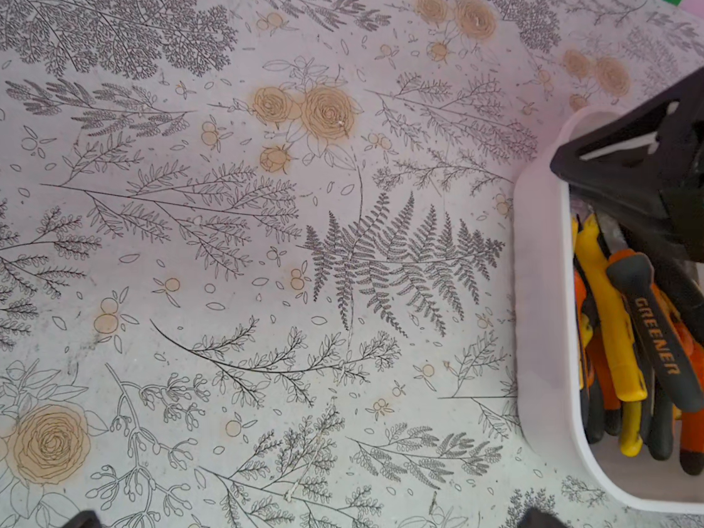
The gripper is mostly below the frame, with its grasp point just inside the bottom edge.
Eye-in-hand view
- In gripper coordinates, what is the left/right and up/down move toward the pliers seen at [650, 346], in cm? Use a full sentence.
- To center the pliers seen at [650, 346] on the tool axis, the gripper moves 20.2 centimeters to the right and 6.0 centimeters down.
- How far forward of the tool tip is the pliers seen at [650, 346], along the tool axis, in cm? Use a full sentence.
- The forward offset of the pliers seen at [650, 346] from the gripper's fingertips along the tool axis is 15.5 centimeters.
